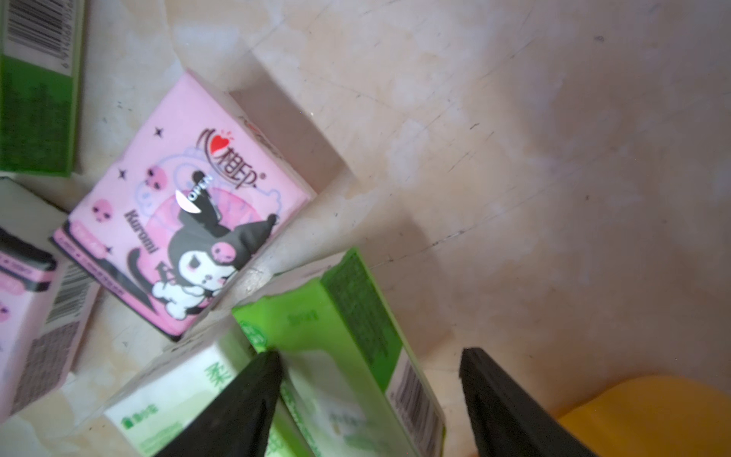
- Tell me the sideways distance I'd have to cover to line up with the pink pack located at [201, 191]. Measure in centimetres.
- left: 5.5 centimetres
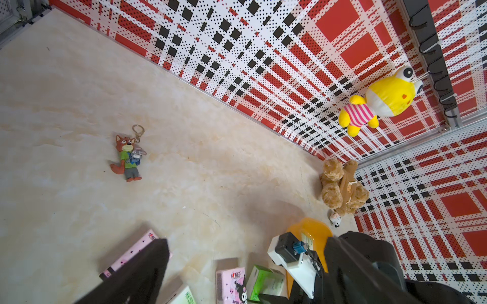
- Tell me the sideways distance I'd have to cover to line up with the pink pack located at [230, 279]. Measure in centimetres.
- left: 2.7 centimetres
